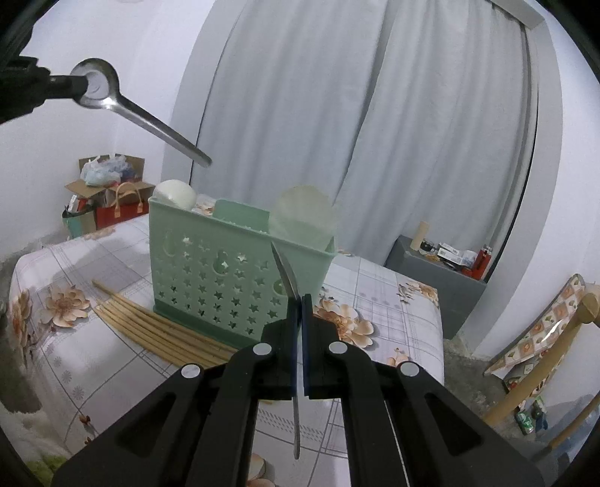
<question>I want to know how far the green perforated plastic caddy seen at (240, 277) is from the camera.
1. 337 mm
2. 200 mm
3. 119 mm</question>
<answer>2. 200 mm</answer>
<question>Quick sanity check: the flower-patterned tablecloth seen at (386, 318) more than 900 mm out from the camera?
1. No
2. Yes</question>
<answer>1. No</answer>
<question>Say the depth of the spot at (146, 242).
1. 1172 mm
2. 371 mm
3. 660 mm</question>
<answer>2. 371 mm</answer>
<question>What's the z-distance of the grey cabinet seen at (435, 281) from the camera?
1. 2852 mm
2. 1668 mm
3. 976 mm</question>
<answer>3. 976 mm</answer>
